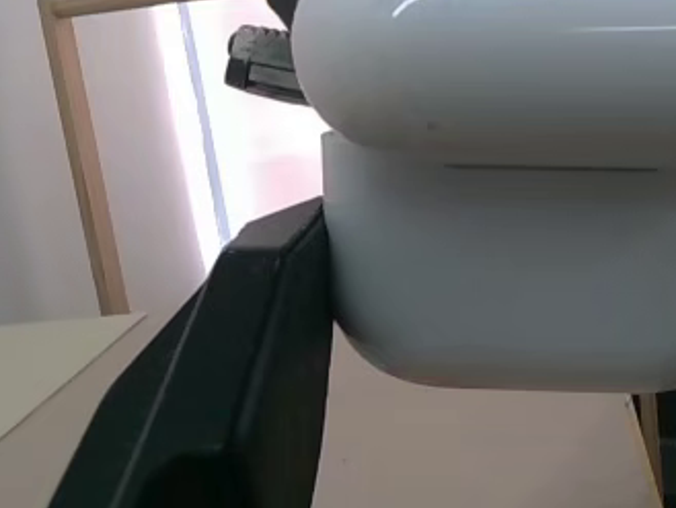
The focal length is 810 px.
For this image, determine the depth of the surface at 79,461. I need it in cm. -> Roughly 7 cm
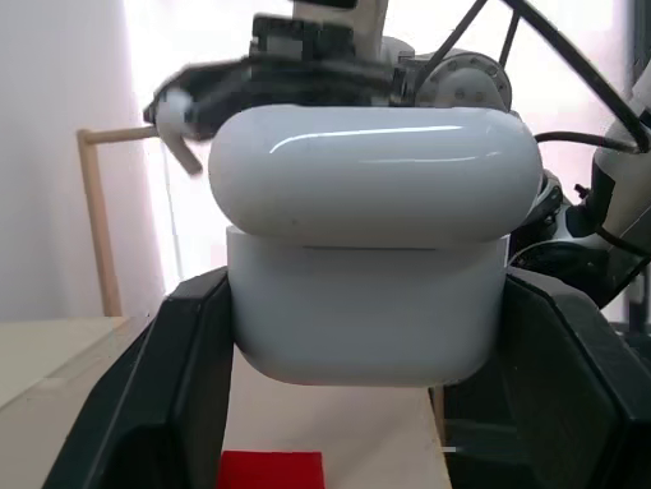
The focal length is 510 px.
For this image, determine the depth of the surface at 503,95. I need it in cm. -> Roughly 30 cm
